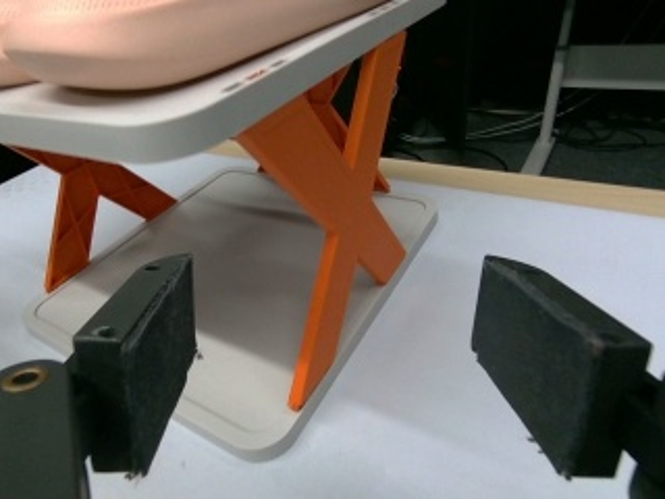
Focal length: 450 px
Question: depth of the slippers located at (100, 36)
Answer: Approximately 0.139 m

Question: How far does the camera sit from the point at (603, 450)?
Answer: Approximately 0.074 m

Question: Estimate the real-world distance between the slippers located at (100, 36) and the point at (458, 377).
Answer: Approximately 0.234 m

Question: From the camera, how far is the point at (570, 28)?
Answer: Approximately 1.635 m

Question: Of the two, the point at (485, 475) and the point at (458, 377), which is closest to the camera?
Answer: The point at (485, 475)

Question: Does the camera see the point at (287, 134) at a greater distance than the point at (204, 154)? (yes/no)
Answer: No

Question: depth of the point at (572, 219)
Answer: Approximately 0.368 m

